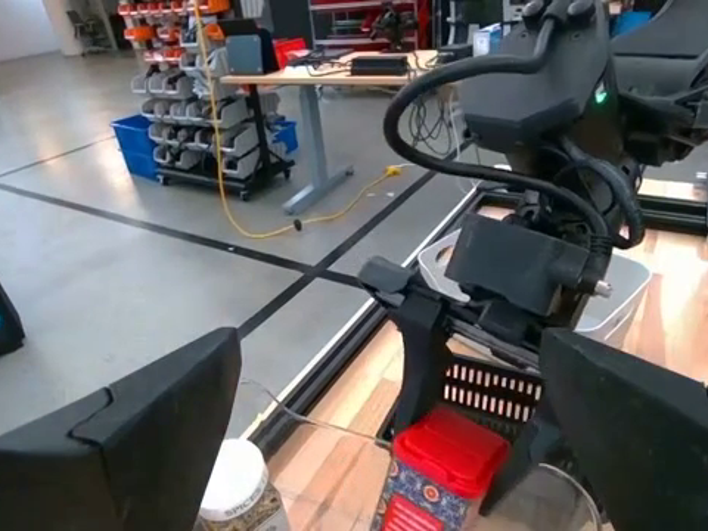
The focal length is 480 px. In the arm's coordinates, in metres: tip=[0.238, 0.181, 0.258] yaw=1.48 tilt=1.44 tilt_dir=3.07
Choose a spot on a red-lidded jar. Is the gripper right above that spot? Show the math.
Red-lidded jar: pixel (450, 452)
Spot straight below the gripper: below the image
Gap right in the image ≈ 0.025 m
Gap up in the image ≈ 0.082 m
Image right, in the arm's axes = (cos(yaw), sin(yaw)) = (cos(1.48), sin(1.48)) = (0.091, 0.996)
Image up, in the arm's axes = (-sin(yaw), cos(yaw)) = (-0.996, 0.091)
Move = gap right * image right + gap up * image up = 0.025 * (0.091, 0.996) + 0.082 * (-0.996, 0.091) = (-0.079, 0.032) m
Goal = tip + move = (0.238, 0.181) + (-0.079, 0.032) = (0.159, 0.213) m
Distance to move = sqrt((-0.079)^2 + 0.032^2) = 0.085 m
Lined up (within 0.02 m)? 0.085 >= 0.02, so no
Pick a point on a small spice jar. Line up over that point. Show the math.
Small spice jar: pixel (244, 508)
Spot straight below the gripper: below the image
Gap right in the image ≈ -0.089 m
Gap up in the image ≈ 0.082 m
Image right, in the arm's axes = (cos(yaw), sin(yaw)) = (cos(1.48), sin(1.48)) = (0.091, 0.996)
Image up, in the arm's axes = (-sin(yaw), cos(yaw)) = (-0.996, 0.091)
Move = gap right * image right + gap up * image up = -0.089 * (0.091, 0.996) + 0.082 * (-0.996, 0.091) = (-0.090, -0.081) m
Goal = tip + move = (0.238, 0.181) + (-0.090, -0.081) = (0.148, 0.100) m
Distance to move = sqrt((-0.090)^2 + (-0.081)^2) = 0.121 m
Lined up to begin with (within 0.02 m)? 0.121 >= 0.02, so no
